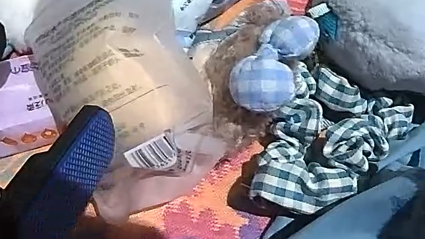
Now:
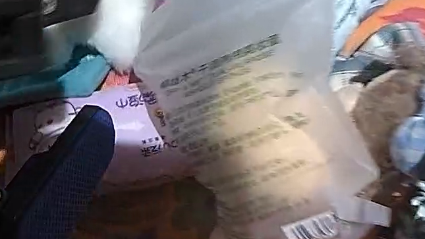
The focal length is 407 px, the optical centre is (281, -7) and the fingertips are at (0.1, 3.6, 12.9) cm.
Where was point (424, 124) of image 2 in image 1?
[256, 59]
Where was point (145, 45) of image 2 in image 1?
[33, 20]
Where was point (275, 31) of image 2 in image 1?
out of view
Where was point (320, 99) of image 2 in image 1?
[158, 40]
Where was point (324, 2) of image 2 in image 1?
out of view
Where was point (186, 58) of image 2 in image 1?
[56, 18]
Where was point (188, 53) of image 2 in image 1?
[58, 13]
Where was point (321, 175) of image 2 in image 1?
[152, 100]
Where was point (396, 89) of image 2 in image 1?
[240, 38]
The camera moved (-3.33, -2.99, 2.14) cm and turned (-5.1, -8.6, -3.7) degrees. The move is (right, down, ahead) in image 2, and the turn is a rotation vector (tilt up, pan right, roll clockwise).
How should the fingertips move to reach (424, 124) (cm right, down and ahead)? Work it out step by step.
Match in image 1: (256, 59)
Lens distortion: too large to triangulate
Estimated depth: about 11.4 cm
Right of the camera: about 4.3 cm
Down from the camera: about 4.0 cm
From the fingertips = (right, down, depth) - fingertips = (4.3, 4.0, 11.4) - (0.1, 3.6, 12.9) = (4.2, 0.4, -1.5) cm
Between the fingers? maybe
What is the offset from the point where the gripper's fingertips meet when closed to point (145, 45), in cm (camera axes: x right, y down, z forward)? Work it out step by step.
Match in image 1: (33, 20)
Lens distortion: large, but it has little effect on this depth
Corrected for the turn = (33, 20) rotated by (5.1, 8.6, 3.7) degrees = (110, -30)
Disparity in y = -30 - 45 = -75 px
Pixels from centre = -30 - (-7) = -23 px
Depth = (focal length * move down - pixels from centre * move ahead) / disparity = (407 * (-2.99) - (-23) * 2.14) / (-75) = (-1216.93 - (-49.22)) / (-75) = -1167.71 / (-75) = 15.6 cm
Right of the camera: about -5.5 cm
Down from the camera: about 2.1 cm
From the fingertips = (right, down, depth) - fingertips = (-5.5, 2.1, 15.6) - (0.1, 3.6, 12.9) = (-5.6, -1.5, 2.7) cm
Between the fingers? no
